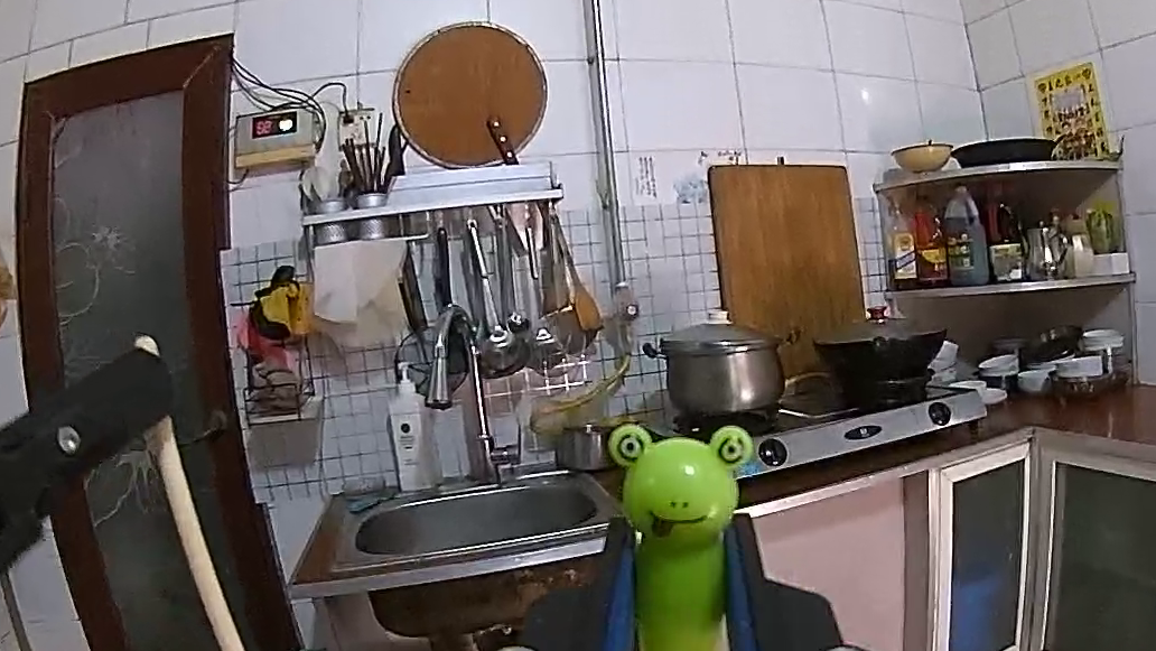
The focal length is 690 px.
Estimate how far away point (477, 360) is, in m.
1.423
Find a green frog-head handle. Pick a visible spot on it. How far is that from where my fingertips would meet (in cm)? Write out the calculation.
Where the fingertips would meet: at (681, 544), depth ~ 12.9 cm
Green frog-head handle: at (676, 480), depth ~ 10.4 cm
Forward = object depth - fingertip depth = 10.4 - 12.9 = -2.5 cm
Right of the fingertips ~ -0.1 cm
Down from the fingertips ~ -1.7 cm
Distance = sqrt(forward**2 + right**2 + down**2) = sqrt((-2.5)**2 + (-0.1)**2 + (-1.7)**2) = 3.0 cm
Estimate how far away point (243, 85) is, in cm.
131.9
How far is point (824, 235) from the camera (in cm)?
185.0
